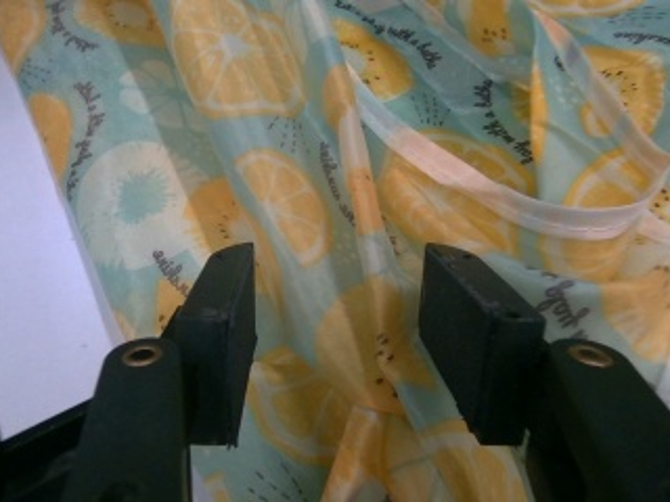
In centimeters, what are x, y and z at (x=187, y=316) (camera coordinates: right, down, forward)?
(-2.3, 1.0, 6.8)

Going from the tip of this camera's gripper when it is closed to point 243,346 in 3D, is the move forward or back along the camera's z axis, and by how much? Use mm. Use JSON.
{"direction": "back", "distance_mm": 33}

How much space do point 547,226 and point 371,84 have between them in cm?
7.8

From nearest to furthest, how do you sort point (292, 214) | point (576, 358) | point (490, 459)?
point (576, 358) < point (490, 459) < point (292, 214)

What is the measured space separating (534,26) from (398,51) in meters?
0.046

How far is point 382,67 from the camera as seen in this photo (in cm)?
16.6

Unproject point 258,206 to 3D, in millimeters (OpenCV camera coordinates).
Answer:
(-21, -12, 121)

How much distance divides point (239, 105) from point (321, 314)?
0.228 feet

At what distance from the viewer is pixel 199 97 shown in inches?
5.44

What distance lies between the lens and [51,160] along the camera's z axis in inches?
6.20

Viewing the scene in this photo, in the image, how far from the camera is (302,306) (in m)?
0.106

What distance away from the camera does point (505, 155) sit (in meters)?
0.147

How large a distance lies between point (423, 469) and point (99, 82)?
16.6cm

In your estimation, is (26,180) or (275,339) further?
(26,180)

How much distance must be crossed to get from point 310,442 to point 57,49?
177mm

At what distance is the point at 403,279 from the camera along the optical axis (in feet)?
0.364

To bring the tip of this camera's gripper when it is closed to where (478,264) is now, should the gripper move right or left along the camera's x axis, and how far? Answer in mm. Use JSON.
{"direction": "right", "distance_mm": 27}

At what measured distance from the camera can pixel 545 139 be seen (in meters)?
0.140

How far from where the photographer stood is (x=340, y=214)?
117mm

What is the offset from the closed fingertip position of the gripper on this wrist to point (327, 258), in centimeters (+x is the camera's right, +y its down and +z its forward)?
(-0.2, -0.5, -0.1)

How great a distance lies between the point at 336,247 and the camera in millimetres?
113

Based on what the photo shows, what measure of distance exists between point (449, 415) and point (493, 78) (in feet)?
0.403

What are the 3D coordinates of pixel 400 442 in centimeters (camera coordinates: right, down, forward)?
(1.3, 4.0, 9.5)

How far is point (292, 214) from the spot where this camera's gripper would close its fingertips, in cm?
2.1

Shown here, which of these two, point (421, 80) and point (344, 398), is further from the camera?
point (421, 80)

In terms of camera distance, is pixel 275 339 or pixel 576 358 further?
pixel 275 339

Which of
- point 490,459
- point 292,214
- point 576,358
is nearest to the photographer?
point 576,358
